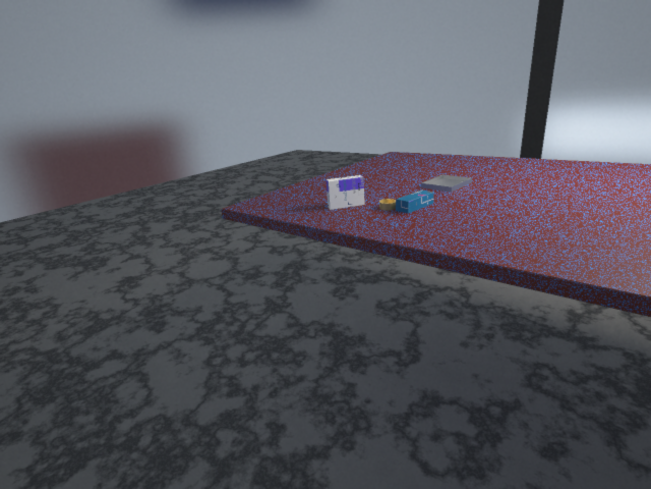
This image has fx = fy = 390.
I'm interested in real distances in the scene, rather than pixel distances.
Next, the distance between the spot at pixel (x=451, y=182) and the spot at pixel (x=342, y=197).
14.4in.
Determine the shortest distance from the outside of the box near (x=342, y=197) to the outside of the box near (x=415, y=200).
3.8in.
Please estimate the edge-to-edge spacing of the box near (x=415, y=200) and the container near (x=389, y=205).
0.4in.
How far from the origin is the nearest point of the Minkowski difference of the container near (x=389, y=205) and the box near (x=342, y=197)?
1.8in.
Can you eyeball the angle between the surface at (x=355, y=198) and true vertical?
0°.
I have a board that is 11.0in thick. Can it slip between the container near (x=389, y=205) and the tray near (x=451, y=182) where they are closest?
No.
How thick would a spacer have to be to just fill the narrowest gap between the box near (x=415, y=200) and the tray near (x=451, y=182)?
4.5in.
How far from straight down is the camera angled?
68°.
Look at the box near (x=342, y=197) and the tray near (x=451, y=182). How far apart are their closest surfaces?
8.3in.
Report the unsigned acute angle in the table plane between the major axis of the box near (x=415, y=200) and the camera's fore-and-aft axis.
50°.
